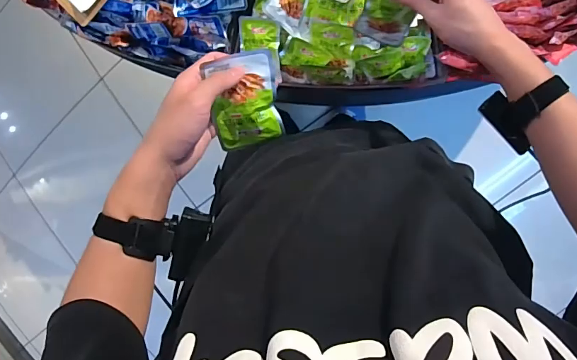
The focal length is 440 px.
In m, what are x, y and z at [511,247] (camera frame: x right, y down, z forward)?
(0.232, 0.068, 0.410)

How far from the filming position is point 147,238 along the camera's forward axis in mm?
379

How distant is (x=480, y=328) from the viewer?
0.221 m

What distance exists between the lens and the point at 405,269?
28.4 cm

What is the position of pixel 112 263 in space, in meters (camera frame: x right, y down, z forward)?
(-0.155, 0.072, 0.357)

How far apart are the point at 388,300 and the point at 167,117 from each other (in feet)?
0.799

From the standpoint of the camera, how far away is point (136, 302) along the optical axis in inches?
14.62

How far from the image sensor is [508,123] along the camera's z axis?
16.20 inches

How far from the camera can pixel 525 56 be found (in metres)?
0.362

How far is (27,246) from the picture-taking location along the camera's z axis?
1544 millimetres

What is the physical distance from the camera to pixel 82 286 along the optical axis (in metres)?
0.349

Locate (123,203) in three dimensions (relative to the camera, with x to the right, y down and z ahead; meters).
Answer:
(-0.147, 0.020, 0.368)

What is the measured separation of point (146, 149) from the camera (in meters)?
0.371
